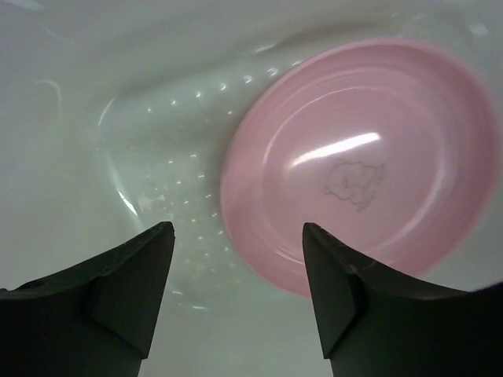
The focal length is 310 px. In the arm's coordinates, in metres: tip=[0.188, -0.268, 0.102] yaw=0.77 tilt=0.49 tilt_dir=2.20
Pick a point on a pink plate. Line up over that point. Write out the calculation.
Pink plate: pixel (371, 144)
Going straight down, the gripper lands at: (237, 170)
Error right in the image ≈ 0.100 m
Error up in the image ≈ 0.016 m
Image right, in the arm's axes = (cos(yaw), sin(yaw)) = (cos(0.77), sin(0.77)) = (0.718, 0.696)
Image up, in the arm's axes = (-sin(yaw), cos(yaw)) = (-0.696, 0.718)
Move = error right × image right + error up × image up = 0.100 × (0.718, 0.696) + 0.016 × (-0.696, 0.718) = (0.061, 0.081) m
New position = tip + move = (0.188, -0.268) + (0.061, 0.081) = (0.249, -0.187) m
Distance to move = √(0.061² + 0.081²) = 0.101 m
Lined up before the move (within 0.02 m)? 0.101 ≥ 0.02, so no
